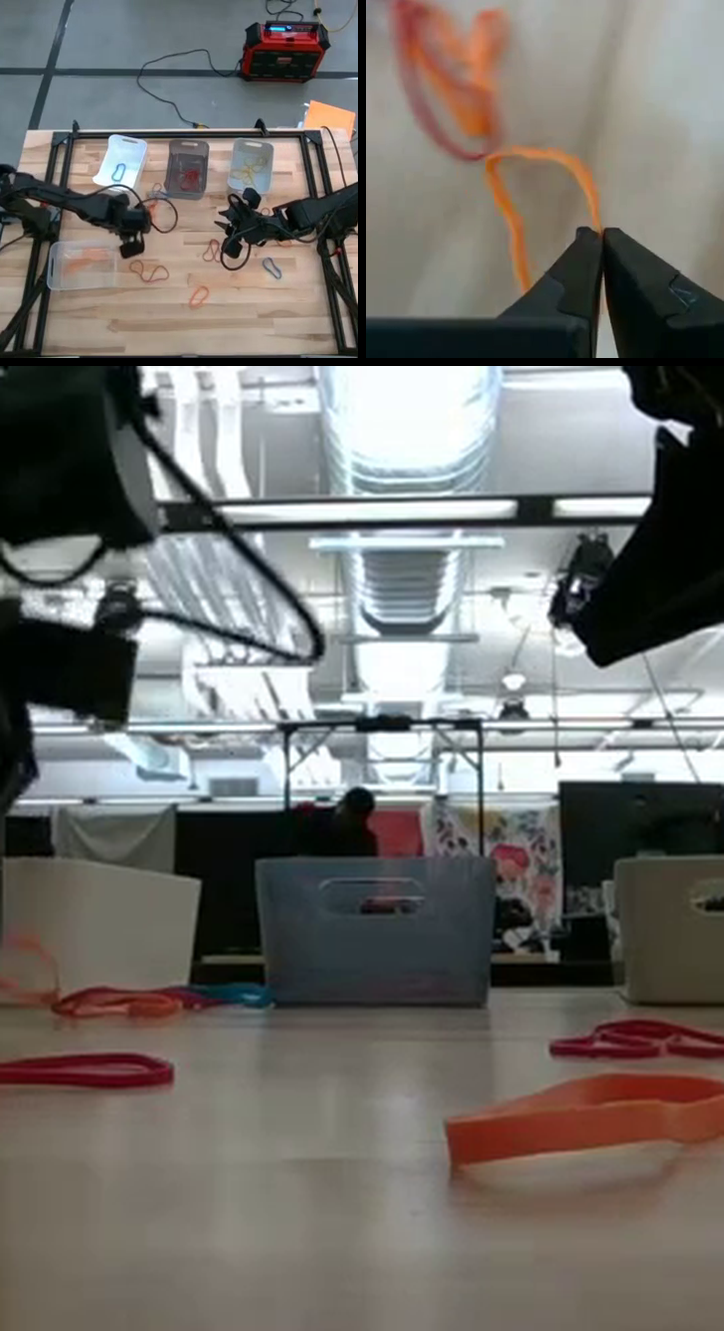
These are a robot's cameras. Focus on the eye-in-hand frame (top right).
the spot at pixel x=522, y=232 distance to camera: 5.8 in
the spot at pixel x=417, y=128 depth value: 5.9 in
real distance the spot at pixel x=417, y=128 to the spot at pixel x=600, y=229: 3.3 in
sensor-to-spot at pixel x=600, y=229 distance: 5.6 in
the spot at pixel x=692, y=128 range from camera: 5.2 in
